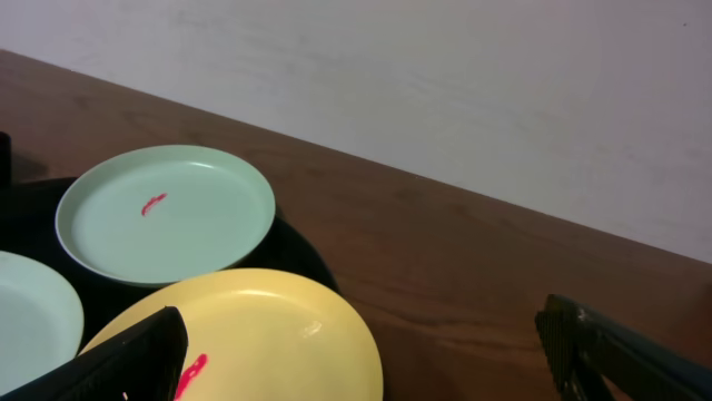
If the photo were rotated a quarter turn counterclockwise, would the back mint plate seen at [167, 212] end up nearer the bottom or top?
bottom

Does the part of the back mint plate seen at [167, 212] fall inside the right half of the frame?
no

